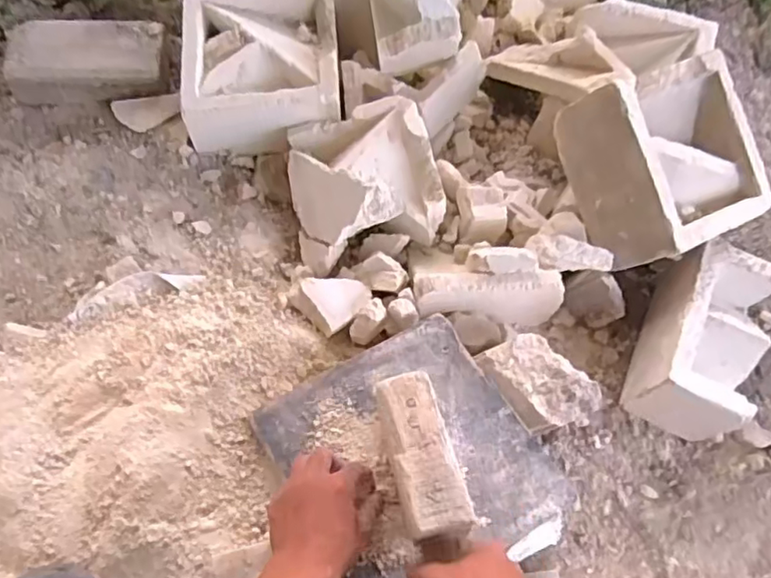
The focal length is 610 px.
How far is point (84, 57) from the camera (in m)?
0.828
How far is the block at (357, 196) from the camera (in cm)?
76.1
